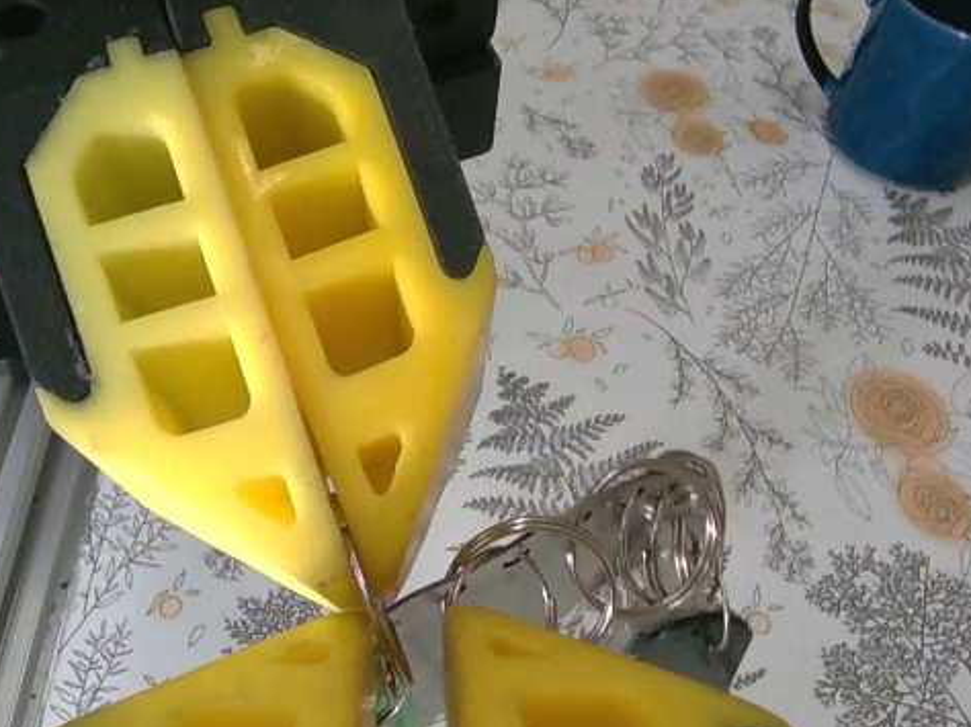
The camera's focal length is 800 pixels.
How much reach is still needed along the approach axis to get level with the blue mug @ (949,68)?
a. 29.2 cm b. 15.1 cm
a. 29.2 cm
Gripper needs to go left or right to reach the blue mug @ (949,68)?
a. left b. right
b. right
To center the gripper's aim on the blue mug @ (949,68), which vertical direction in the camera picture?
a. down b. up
b. up
